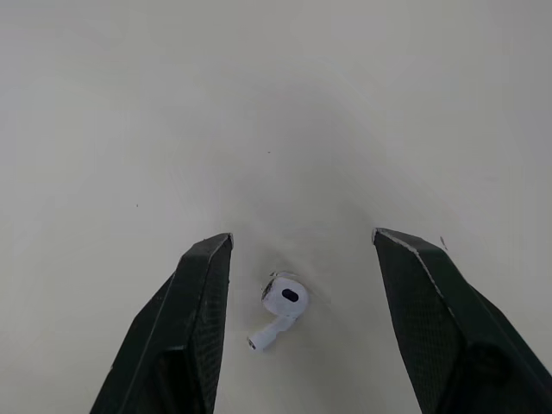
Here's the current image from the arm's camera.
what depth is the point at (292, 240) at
The point at (292, 240) sits about 135 mm away.
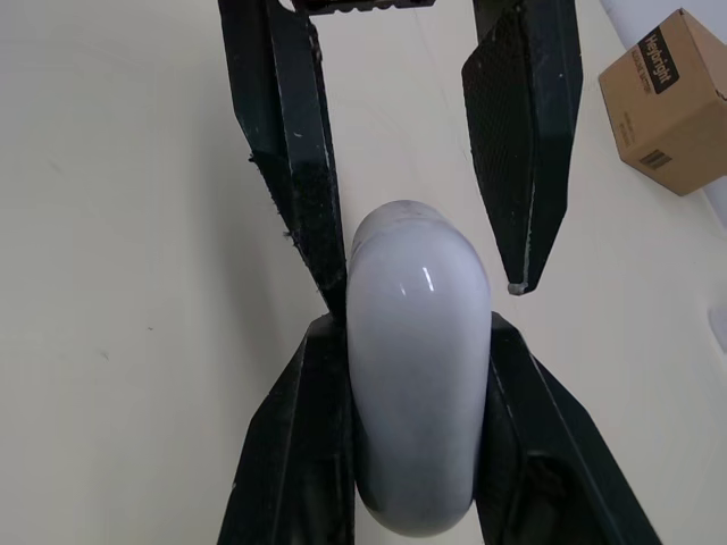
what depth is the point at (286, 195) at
The point at (286, 195) sits about 75 mm away.
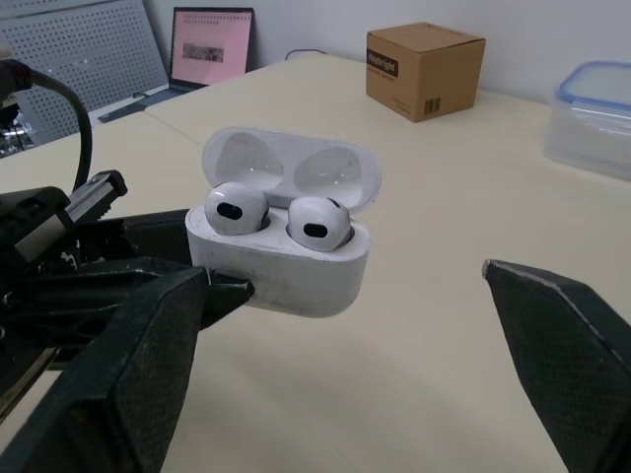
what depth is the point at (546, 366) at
The point at (546, 366) sits about 75 mm away.
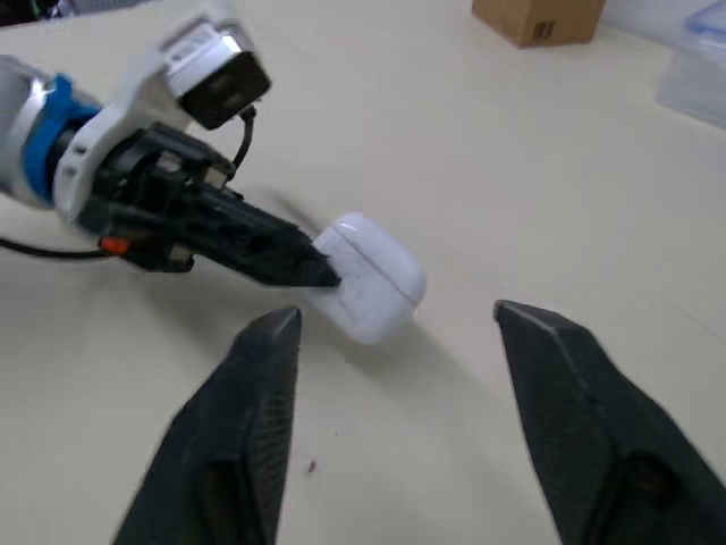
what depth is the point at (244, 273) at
The point at (244, 273) sits about 191 mm away.
